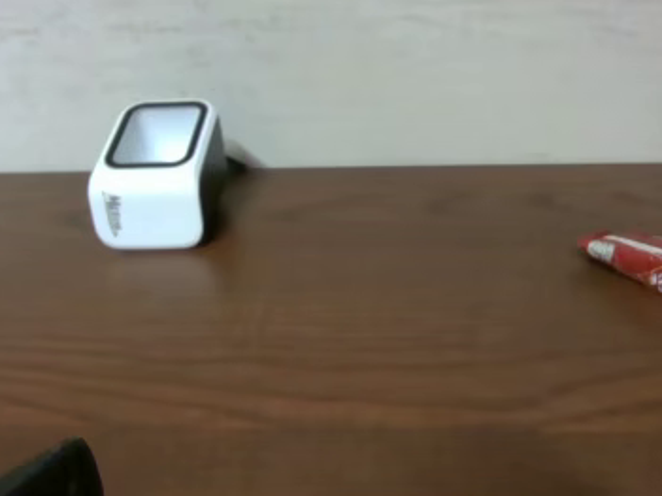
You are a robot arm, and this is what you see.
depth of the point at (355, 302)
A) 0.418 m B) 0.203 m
A
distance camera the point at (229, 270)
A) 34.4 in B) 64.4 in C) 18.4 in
C
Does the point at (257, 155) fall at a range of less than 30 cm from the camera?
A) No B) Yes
A
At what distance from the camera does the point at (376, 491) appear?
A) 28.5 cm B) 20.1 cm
A
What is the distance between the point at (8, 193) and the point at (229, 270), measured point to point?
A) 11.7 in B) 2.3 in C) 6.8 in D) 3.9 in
A
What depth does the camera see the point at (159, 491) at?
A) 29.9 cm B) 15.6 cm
A
